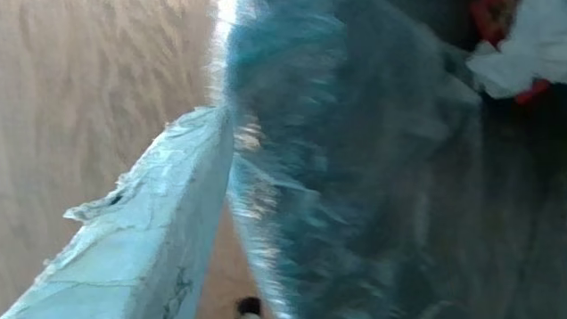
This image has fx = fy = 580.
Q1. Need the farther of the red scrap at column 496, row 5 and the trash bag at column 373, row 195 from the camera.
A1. Probably the red scrap.

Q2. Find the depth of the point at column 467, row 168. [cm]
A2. I'd estimate 24.0cm.

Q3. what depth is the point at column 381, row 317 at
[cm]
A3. Approximately 17.1cm.

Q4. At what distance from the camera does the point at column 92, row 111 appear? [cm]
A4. It's about 62.5cm away.

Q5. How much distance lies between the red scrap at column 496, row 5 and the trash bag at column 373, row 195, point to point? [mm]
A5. Looks like 189mm.

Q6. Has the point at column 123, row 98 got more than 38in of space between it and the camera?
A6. Nope

